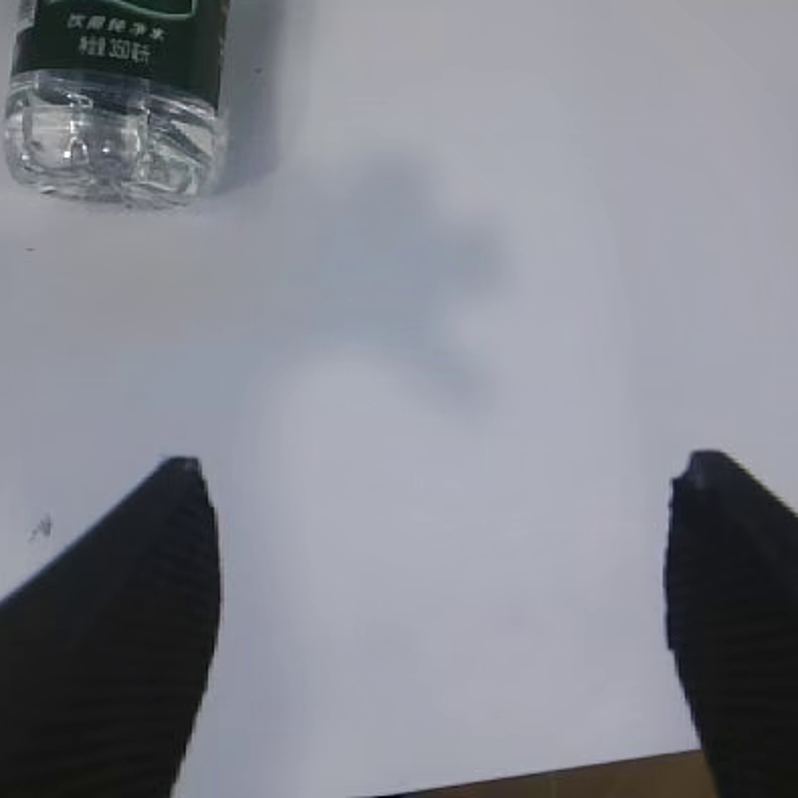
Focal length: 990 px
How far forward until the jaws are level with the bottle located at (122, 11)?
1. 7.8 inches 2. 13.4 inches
1

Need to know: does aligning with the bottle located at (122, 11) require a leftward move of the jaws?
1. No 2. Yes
2

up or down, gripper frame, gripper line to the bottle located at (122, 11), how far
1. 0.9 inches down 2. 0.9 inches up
2

